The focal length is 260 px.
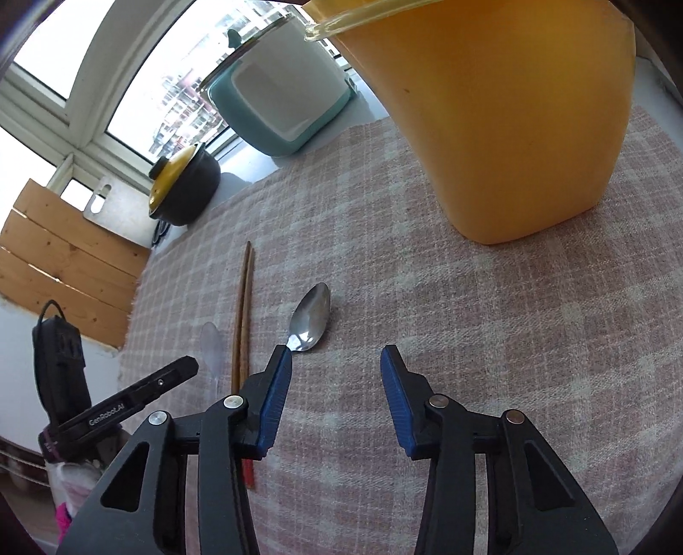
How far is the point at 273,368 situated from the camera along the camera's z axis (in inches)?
3.86

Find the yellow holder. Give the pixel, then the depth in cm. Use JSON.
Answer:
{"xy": [512, 128], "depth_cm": 5.8}

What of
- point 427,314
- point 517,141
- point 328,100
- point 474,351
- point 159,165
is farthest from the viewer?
point 159,165

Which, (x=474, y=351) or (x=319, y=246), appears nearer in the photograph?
(x=474, y=351)

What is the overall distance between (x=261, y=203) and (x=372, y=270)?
0.180 metres

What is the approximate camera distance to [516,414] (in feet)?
0.209

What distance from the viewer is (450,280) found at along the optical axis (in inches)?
5.46

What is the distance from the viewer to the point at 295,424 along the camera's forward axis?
0.155 metres

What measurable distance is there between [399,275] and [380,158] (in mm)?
113

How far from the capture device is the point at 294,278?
207mm

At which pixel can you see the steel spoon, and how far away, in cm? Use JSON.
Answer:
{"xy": [310, 318], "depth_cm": 17.4}

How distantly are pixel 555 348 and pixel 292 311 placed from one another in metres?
0.174

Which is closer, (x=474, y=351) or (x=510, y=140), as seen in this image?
(x=510, y=140)

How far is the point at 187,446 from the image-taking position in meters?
0.061

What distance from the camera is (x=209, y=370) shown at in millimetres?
228

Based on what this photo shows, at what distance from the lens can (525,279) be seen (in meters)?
0.114

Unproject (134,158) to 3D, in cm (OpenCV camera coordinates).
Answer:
(-55.0, -34.2, 49.3)

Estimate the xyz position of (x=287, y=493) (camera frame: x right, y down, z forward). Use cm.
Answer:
(-3.4, 14.4, 13.7)

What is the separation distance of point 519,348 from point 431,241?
0.083 metres
